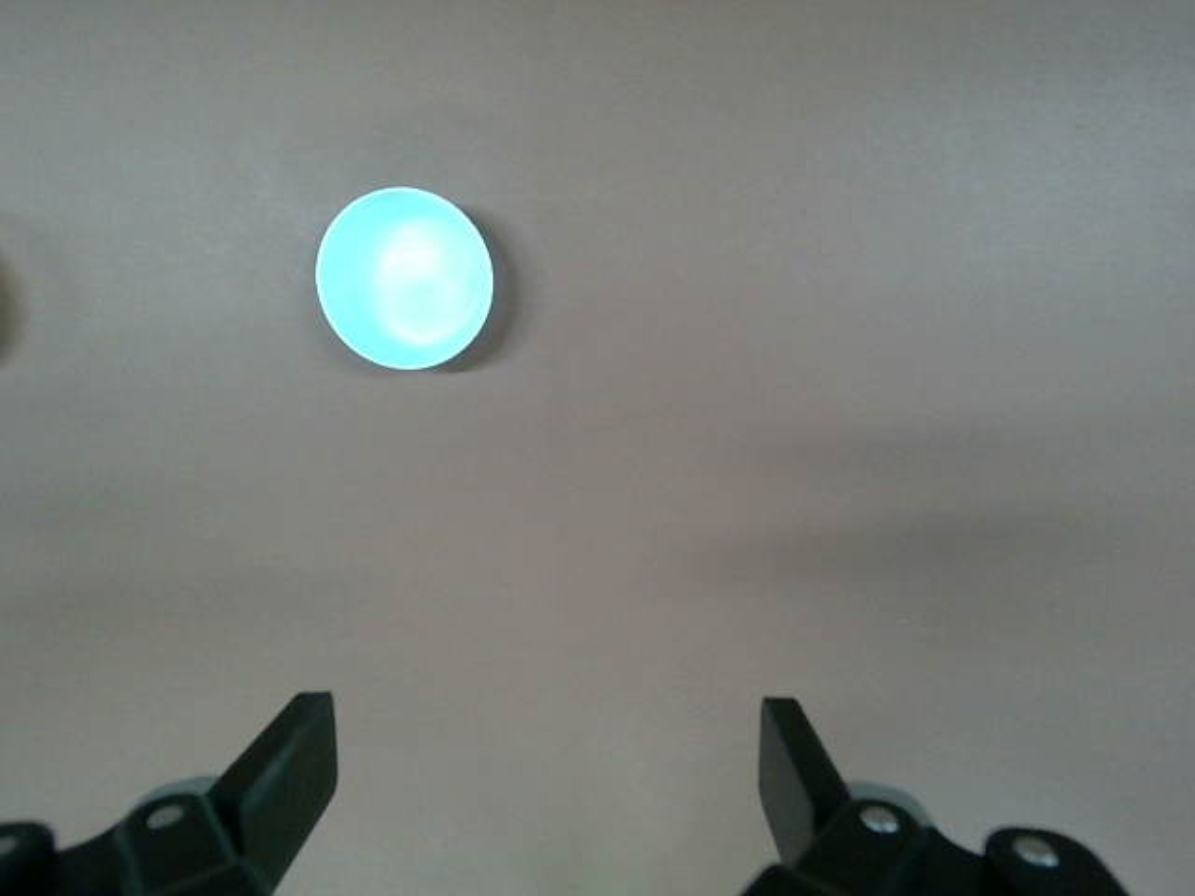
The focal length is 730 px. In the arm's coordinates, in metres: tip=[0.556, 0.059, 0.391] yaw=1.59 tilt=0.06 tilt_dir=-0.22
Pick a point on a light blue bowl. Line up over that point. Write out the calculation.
Light blue bowl: pixel (404, 271)
Going straight down, the gripper lands at: (590, 437)
Error right in the image ≈ -0.134 m
Error up in the image ≈ 0.125 m
Image right, in the arm's axes = (cos(yaw), sin(yaw)) = (cos(1.59), sin(1.59)) = (-0.019, 1.000)
Image up, in the arm's axes = (-sin(yaw), cos(yaw)) = (-1.000, -0.019)
Move = error right × image right + error up × image up = -0.134 × (-0.019, 1.000) + 0.125 × (-1.000, -0.019) = (-0.122, -0.136) m
Goal = tip + move = (0.556, 0.059) + (-0.122, -0.136) = (0.434, -0.077) m
Length of the move = √((-0.122)² + (-0.136)²) = 0.183 m
Lined up before moving (within 0.02 m)? 0.183 ≥ 0.02, so no
